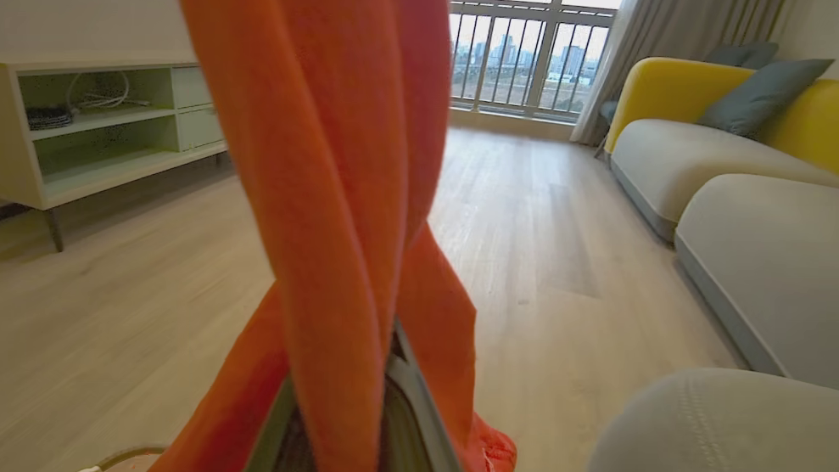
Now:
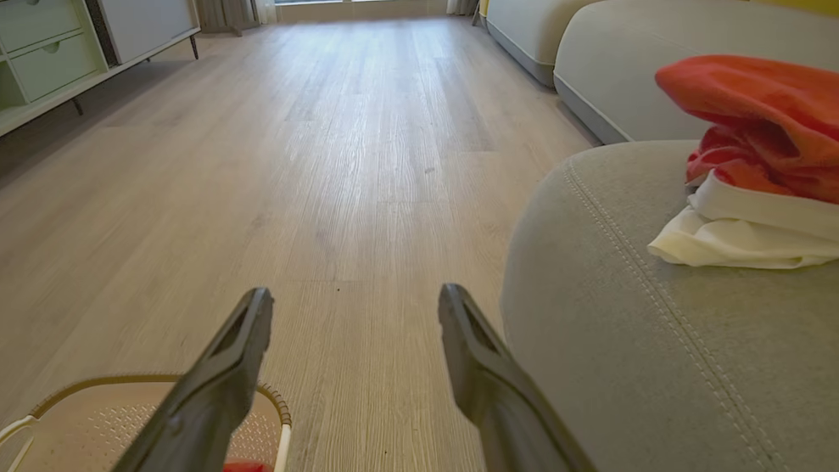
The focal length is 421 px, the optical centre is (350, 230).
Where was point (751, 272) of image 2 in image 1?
out of view
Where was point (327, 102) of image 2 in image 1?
[432, 204]
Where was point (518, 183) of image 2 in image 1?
[619, 347]
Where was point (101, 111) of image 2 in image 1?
[232, 166]
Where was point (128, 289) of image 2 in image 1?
[210, 345]
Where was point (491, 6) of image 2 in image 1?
[618, 146]
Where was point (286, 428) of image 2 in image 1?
out of view
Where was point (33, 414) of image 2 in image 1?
[100, 466]
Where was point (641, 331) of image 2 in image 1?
out of view
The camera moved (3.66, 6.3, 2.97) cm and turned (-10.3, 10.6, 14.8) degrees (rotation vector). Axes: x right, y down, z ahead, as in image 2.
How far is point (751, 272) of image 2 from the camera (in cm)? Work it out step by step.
Same point in image 1: out of view, so can't triangulate
Estimated depth ≈ 26.1 cm
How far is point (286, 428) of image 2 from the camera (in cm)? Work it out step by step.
Same point in image 1: out of view, so can't triangulate
Estimated depth ≈ 42.8 cm
